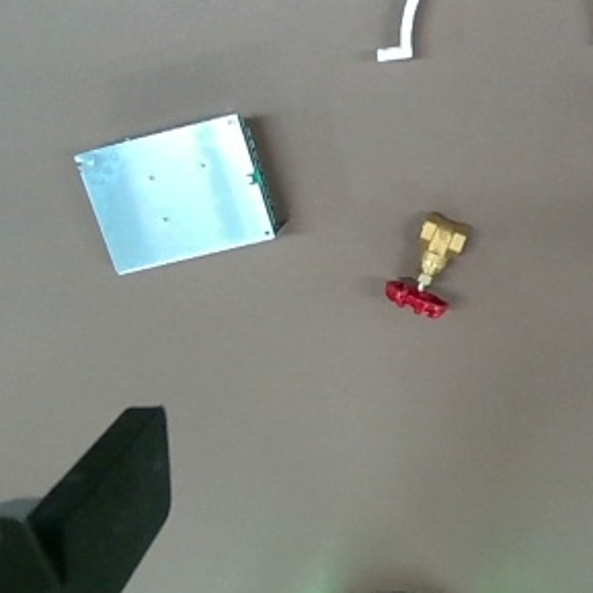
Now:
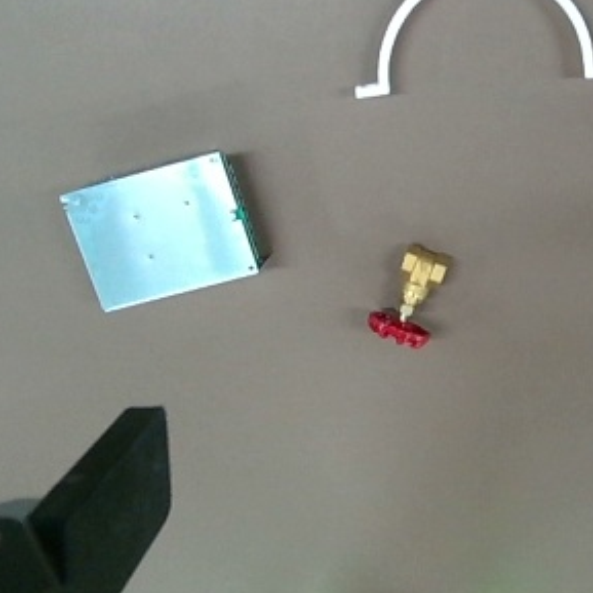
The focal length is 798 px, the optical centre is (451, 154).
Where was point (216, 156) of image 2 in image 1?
[234, 119]
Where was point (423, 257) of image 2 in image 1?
[443, 226]
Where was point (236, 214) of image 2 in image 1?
[253, 178]
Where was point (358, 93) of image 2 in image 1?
[379, 56]
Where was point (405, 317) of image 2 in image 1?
[423, 286]
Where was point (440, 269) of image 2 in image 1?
[459, 239]
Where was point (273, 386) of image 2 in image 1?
[287, 355]
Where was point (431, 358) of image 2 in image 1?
[449, 328]
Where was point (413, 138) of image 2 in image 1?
[435, 104]
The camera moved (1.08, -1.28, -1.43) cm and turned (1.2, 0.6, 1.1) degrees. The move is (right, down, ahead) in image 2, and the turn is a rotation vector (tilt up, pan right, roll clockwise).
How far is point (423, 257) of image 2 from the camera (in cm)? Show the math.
Same point in image 1: (443, 226)
Lens distortion: small
Without the rotation = (443, 226) rotated by (-1.2, -0.6, -1.1) degrees = (436, 243)
Shift in y = 243 - 257 = -14 px
Pixels from centre = 243 - 154 = 89 px
Depth = (focal length * move down - pixels from centre * move ahead) / shift = (798 * (-1.28) - 89 * (-1.43)) / (-14) = (-1021.44 - (-127.27)) / (-14) = -894.17 / (-14) = 63.9 cm
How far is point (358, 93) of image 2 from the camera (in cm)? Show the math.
Same point in image 1: (379, 56)
Lens distortion: small
Without the rotation = (379, 56) rotated by (-1.2, -0.6, -1.1) degrees = (369, 74)
Shift in y = 74 - 93 = -19 px
Pixels from centre = 74 - 154 = -80 px
Depth = (focal length * move down - pixels from centre * move ahead) / shift = (798 * (-1.28) - (-80) * (-1.43)) / (-19) = (-1021.44 - 114.4) / (-19) = -1135.84 / (-19) = 59.8 cm
